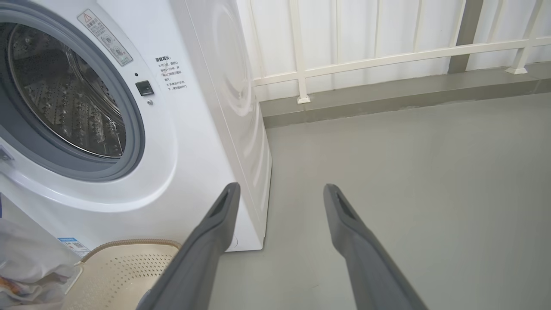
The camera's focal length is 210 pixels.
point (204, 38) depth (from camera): 13.2 in
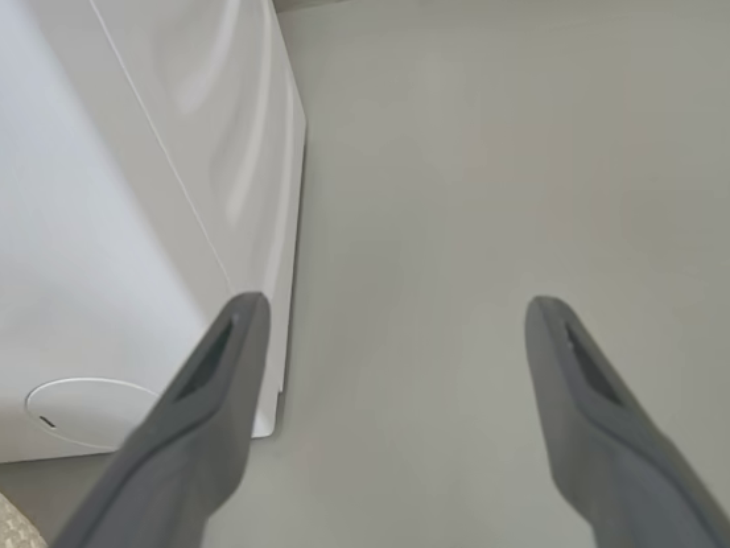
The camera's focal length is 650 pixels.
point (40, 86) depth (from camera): 10.3 in
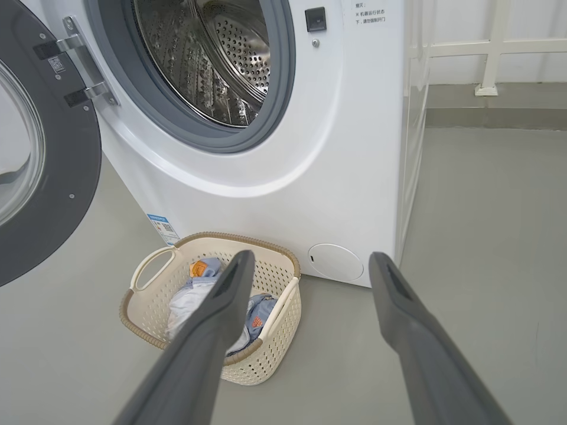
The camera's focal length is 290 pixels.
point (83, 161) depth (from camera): 19.7 in
